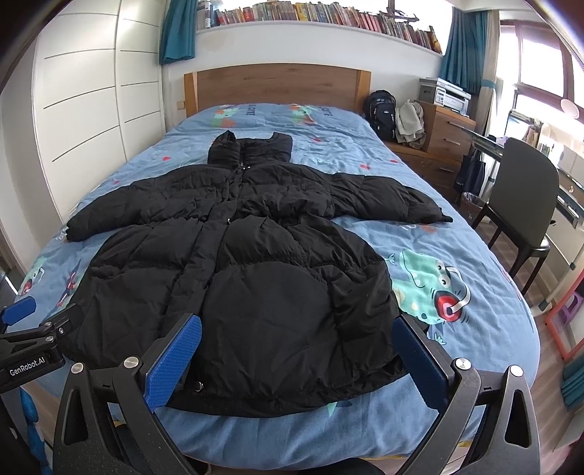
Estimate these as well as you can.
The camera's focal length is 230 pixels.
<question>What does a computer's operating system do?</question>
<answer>It manages the computer's hardware and lets other programs run on it.</answer>
<question>distance the backpack @ column 382, row 113 and the blue cartoon-print cover @ column 456, row 256
[cm] Digits only.</question>
<answer>153.8</answer>
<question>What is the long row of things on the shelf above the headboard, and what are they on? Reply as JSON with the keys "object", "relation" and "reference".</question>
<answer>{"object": "books", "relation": "on", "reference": "shelf"}</answer>
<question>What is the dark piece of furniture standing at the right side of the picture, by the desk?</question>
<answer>It is a chair.</answer>
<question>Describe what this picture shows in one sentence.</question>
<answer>A black puffy coat is spread out on a bed with blue printed bedding in a bedroom, with robot grippers visible at the bottom of the view.</answer>
